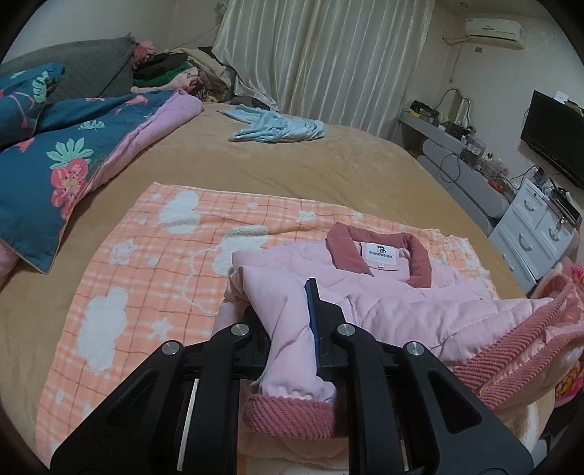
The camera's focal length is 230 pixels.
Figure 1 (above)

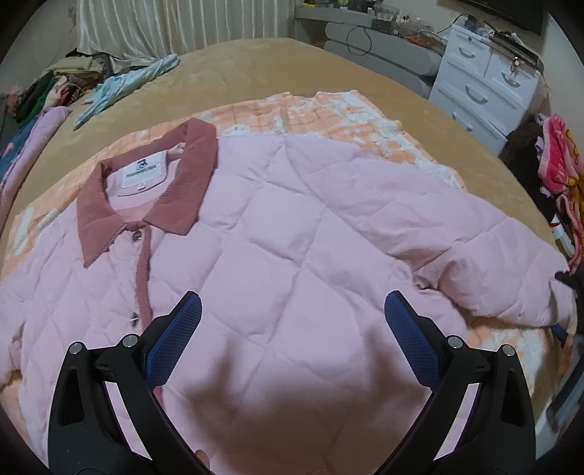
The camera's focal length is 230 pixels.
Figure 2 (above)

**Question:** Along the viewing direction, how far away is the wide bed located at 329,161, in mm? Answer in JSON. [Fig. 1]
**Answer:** {"answer_mm": 833}

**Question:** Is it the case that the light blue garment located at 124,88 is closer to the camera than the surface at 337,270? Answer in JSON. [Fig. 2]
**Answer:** {"answer": false}

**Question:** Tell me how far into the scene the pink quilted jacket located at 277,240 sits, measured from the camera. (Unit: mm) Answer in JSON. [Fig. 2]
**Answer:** {"answer_mm": 200}

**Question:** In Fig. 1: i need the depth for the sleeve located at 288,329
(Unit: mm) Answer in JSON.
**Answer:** {"answer_mm": 80}

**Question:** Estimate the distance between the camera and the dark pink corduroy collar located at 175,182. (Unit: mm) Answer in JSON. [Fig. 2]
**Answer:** {"answer_mm": 230}

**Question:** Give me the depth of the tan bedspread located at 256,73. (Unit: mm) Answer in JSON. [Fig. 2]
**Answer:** {"answer_mm": 526}

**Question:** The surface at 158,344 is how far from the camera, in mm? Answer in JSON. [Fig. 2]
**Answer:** {"answer_mm": 64}

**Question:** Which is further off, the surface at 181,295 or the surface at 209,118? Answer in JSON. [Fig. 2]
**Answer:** {"answer": "surface at 209,118"}

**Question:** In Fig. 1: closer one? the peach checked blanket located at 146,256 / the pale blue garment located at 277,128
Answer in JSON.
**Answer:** {"answer": "peach checked blanket"}

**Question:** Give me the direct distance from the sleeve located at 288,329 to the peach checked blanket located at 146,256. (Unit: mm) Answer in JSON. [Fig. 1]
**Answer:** {"answer_mm": 373}

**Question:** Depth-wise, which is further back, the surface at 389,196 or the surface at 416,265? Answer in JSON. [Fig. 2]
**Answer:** {"answer": "surface at 389,196"}

